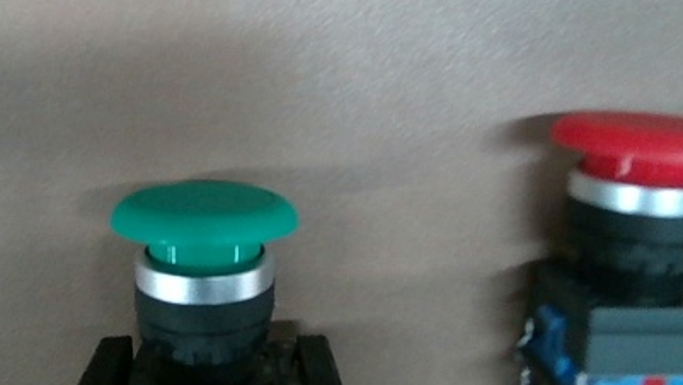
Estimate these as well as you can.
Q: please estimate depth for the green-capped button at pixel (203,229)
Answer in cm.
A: Approximately 12.5 centimetres.
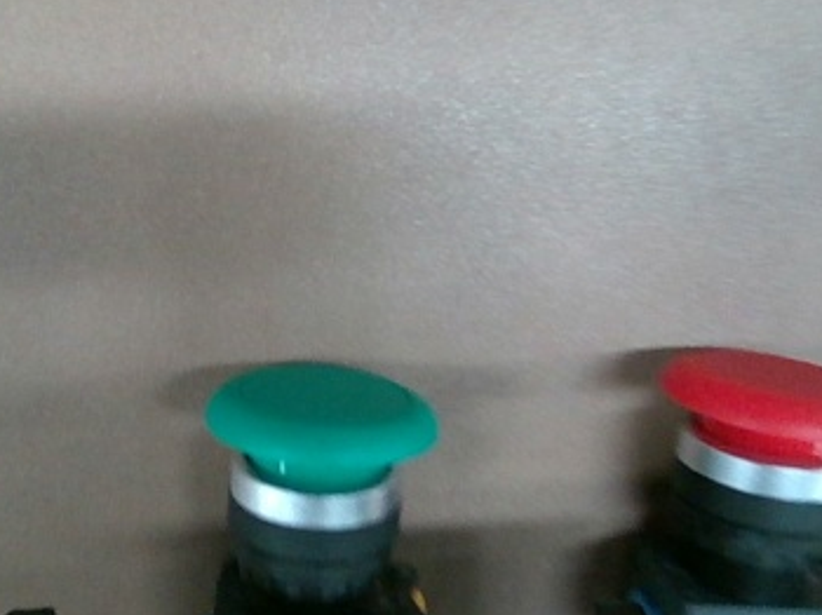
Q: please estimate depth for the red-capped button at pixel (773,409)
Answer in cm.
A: Approximately 14.8 centimetres.
